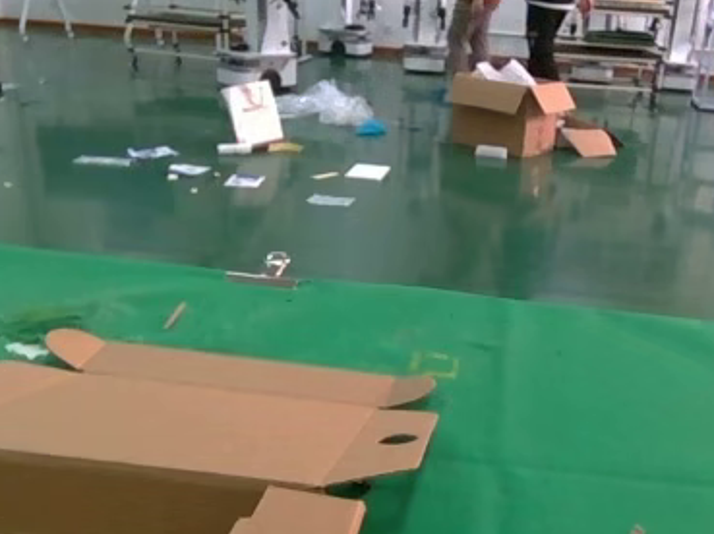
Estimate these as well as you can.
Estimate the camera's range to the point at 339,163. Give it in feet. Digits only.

12.8

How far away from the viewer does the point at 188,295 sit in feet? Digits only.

2.4

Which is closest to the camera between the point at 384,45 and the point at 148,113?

point at 148,113

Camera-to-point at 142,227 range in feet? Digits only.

10.2

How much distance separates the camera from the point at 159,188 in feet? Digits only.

11.5

